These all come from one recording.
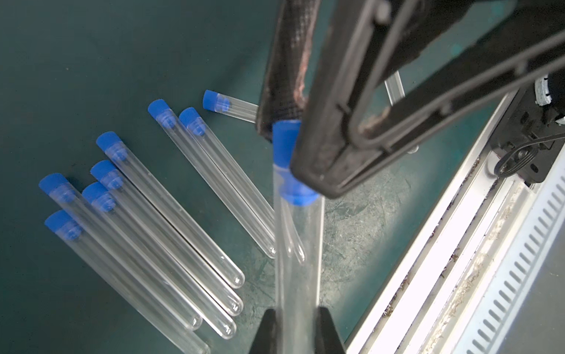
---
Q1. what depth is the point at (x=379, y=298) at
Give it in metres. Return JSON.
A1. {"answer_m": 0.220}

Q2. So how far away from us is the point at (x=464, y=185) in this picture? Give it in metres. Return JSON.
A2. {"answer_m": 0.249}

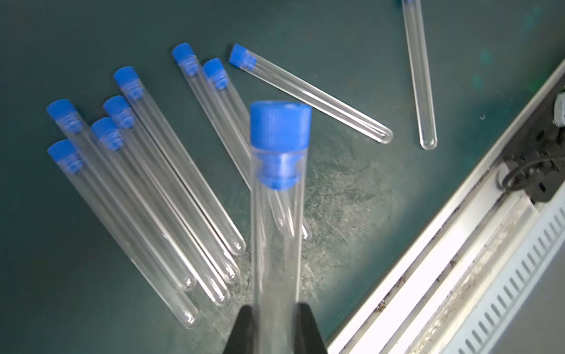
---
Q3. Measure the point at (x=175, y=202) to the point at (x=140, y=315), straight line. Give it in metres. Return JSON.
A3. {"answer_m": 0.080}

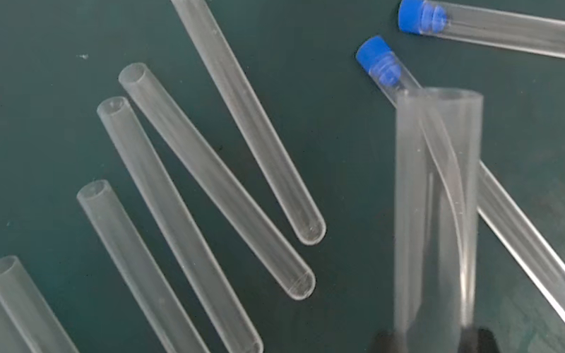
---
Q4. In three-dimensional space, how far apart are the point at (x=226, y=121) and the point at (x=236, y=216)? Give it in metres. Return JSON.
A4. {"answer_m": 0.046}

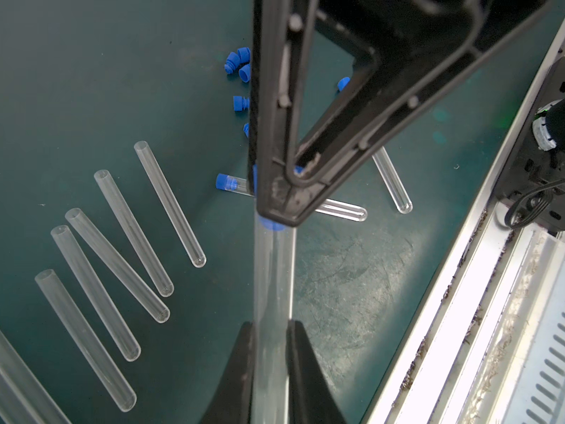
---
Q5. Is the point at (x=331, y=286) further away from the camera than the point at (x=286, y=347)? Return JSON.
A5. {"answer": true}

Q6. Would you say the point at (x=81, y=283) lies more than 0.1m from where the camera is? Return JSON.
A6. {"answer": true}

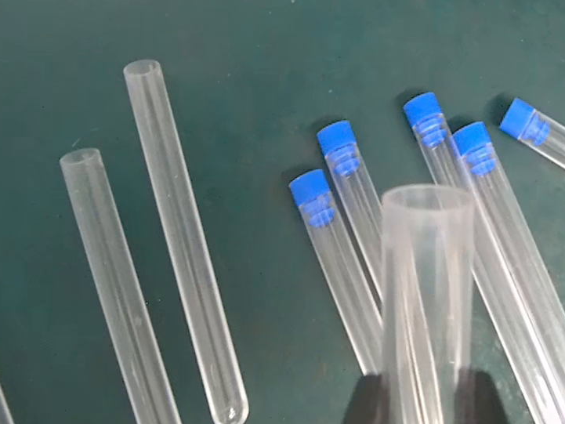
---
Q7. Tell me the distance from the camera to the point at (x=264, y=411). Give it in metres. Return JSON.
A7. {"answer_m": 0.230}

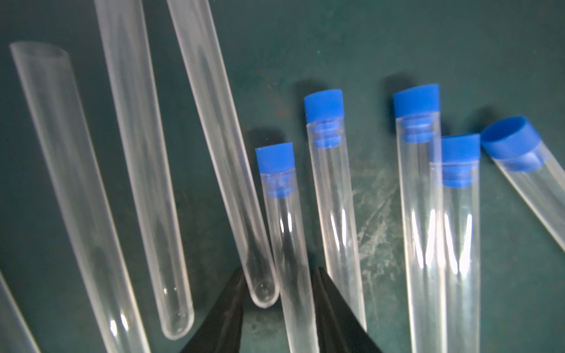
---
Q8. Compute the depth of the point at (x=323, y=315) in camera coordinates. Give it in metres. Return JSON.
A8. {"answer_m": 0.080}

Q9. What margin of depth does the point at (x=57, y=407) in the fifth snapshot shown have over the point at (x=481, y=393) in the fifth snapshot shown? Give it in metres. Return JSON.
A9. {"answer_m": 0.167}

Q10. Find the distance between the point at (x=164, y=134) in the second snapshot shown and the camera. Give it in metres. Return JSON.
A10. {"answer_m": 0.202}

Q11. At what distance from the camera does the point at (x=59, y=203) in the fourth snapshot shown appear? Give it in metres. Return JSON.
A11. {"answer_m": 0.247}

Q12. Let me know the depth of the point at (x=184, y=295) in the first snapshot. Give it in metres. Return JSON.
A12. {"answer_m": 0.202}

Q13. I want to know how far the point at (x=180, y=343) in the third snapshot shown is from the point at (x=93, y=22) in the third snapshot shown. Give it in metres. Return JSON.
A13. {"answer_m": 0.175}

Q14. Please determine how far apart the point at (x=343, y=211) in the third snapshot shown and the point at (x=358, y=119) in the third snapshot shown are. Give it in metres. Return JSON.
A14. {"answer_m": 0.041}

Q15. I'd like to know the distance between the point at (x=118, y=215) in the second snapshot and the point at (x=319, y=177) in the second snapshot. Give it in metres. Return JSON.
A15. {"answer_m": 0.159}

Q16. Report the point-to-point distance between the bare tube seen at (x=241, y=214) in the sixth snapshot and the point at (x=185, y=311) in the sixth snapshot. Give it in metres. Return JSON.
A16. {"answer_m": 0.053}

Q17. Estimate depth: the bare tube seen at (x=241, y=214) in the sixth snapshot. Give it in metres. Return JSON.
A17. {"answer_m": 0.085}

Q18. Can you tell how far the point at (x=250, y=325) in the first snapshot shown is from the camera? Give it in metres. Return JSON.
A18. {"answer_m": 0.206}

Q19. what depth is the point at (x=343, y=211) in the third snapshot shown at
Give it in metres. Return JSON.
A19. {"answer_m": 0.229}

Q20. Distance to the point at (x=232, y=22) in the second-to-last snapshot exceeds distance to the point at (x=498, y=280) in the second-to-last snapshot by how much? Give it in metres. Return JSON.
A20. {"answer_m": 0.037}

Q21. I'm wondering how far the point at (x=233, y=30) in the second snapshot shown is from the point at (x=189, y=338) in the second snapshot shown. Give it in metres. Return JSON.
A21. {"answer_m": 0.229}

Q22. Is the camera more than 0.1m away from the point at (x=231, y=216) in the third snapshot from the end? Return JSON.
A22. {"answer": true}

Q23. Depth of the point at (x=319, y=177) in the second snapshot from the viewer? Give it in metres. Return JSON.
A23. {"answer_m": 0.235}

